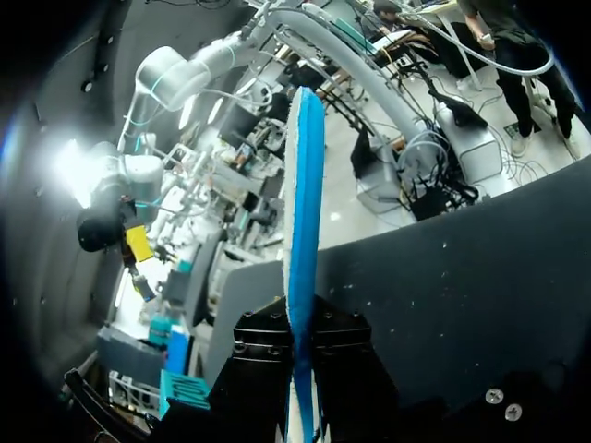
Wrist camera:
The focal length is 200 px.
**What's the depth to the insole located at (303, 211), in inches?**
Looks like 2.8 inches.

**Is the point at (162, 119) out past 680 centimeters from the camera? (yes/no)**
No.

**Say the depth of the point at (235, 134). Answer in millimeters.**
Around 1965 millimeters.

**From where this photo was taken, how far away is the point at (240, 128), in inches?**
76.1 inches from the camera.

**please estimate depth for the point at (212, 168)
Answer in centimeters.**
Roughly 175.6 centimeters.

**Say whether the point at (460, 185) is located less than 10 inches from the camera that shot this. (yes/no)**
No.

